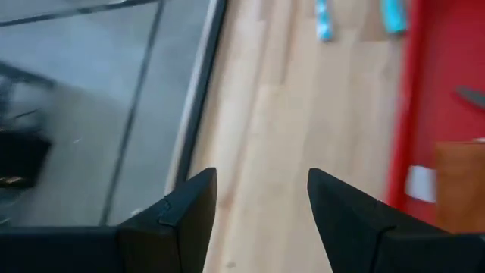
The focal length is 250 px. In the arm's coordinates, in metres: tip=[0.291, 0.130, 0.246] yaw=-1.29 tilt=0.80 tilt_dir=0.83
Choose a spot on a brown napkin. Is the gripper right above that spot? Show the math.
Brown napkin: at (460, 155)
Going straight down, the gripper lands at: (341, 204)
Error right in the image: about 0.125 m
Error up in the image: about 0.045 m
Image right, in the arm's axes = (cos(yaw), sin(yaw)) = (cos(-1.29), sin(-1.29)) = (0.277, -0.961)
Image up, in the arm's axes = (-sin(yaw), cos(yaw)) = (0.961, 0.277)
Move = error right * image right + error up * image up = 0.125 * (0.277, -0.961) + 0.045 * (0.961, 0.277) = (0.078, -0.108) m
Goal = tip + move = (0.291, 0.130) + (0.078, -0.108) = (0.369, 0.022) m
Length of the move = sqrt(0.078^2 + (-0.108)^2) = 0.133 m
Lined up (within 0.02 m)? 0.133 >= 0.02, so no
